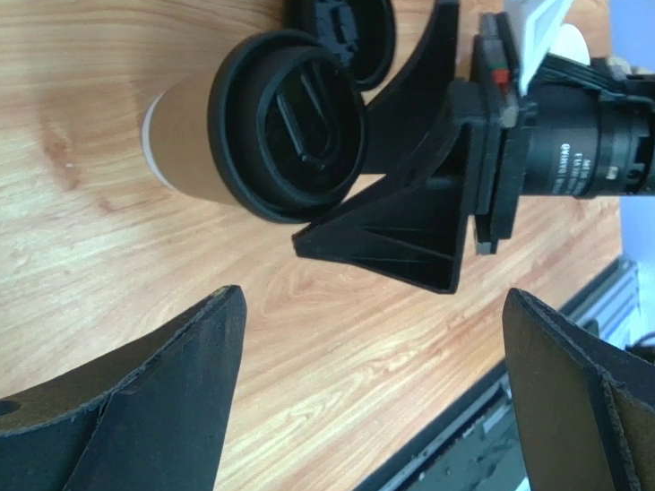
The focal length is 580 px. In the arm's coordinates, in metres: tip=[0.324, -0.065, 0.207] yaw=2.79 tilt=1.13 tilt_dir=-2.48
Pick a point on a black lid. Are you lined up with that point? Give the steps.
Black lid: at (338, 3)
Spot straight below the gripper: (68, 266)
Error right in the image ≈ 0.165 m
Error up in the image ≈ 0.172 m
Image right, in the arm's axes = (cos(yaw), sin(yaw)) = (cos(2.79), sin(2.79)) = (-0.939, 0.344)
Image up, in the arm's axes = (-sin(yaw), cos(yaw)) = (-0.344, -0.939)
Move = error right × image right + error up × image up = 0.165 × (-0.939, 0.344) + 0.172 × (-0.344, -0.939) = (-0.214, -0.105) m
New position = tip + move = (0.324, -0.065) + (-0.214, -0.105) = (0.110, -0.170) m
Distance to move = √((-0.214)² + (-0.105)²) = 0.238 m
Lined up (within 0.02 m)? 0.238 ≥ 0.02, so no
